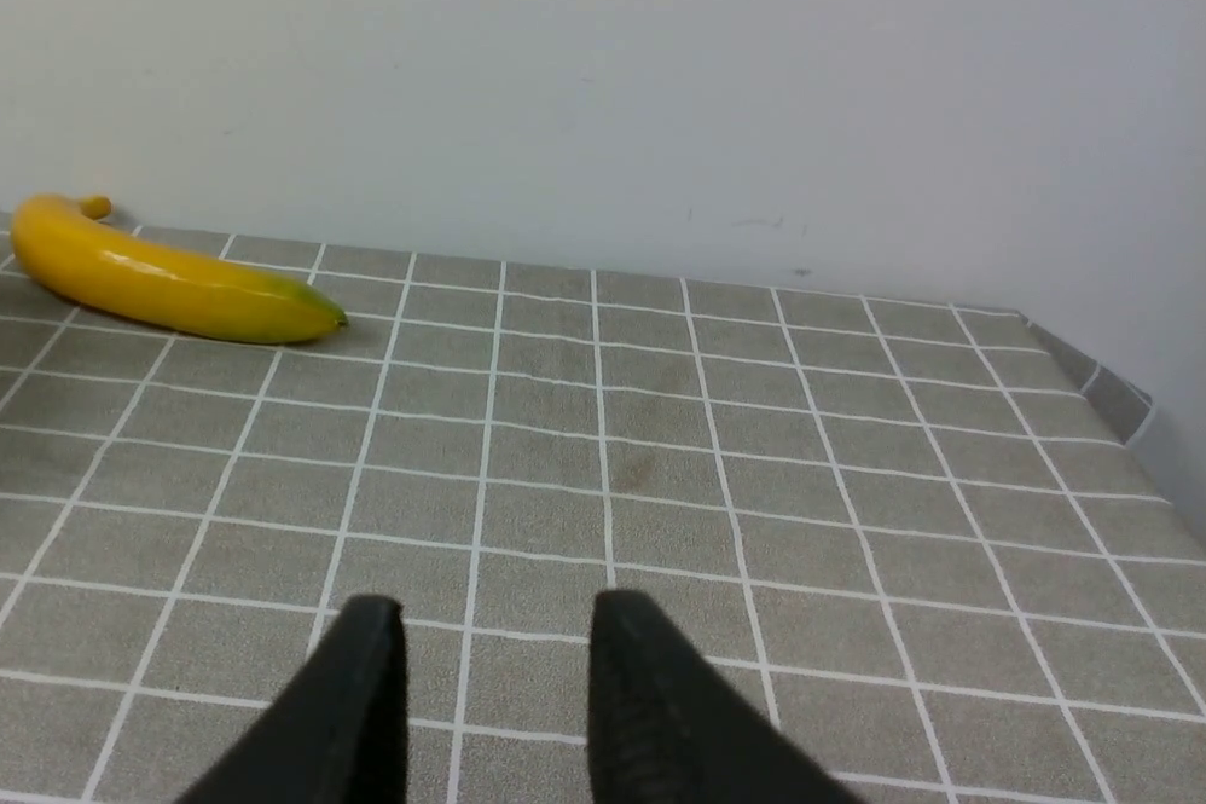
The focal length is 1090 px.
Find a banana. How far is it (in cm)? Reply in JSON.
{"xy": [196, 294], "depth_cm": 48.8}
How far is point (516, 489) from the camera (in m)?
0.423
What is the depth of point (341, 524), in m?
0.397
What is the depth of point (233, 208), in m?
0.600
